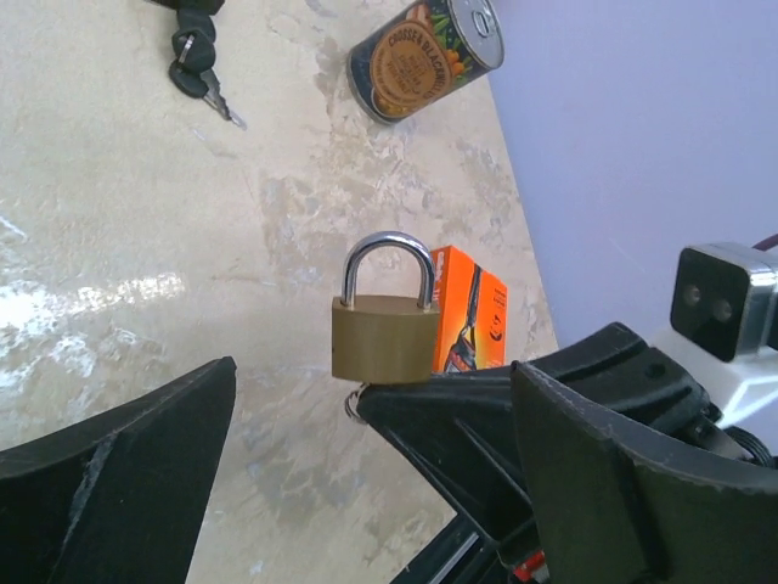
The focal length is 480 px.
Q1. A shout from the camera bounces off each object. Which of the key near (214, 100) or the brass padlock sends its echo back quicker?
A1. the brass padlock

Q2. Would sliding the key near (214, 100) leftward in the image start closing the horizontal gap to the brass padlock?
A2. no

Q3. If you convert top-origin pixel y to y-up coordinates using y' = height - y, which has the smaller y', the brass padlock or the key near (214, 100)?
A3. the brass padlock

Q4. Which way should I push the brass padlock to get it farther from the key near (214, 100): right or left, from the camera's view?
A4. right

Q5. If a fog effect that thickens with distance were added to this image, which of the brass padlock or the key near (214, 100) would stay more clearly visible?
A5. the brass padlock

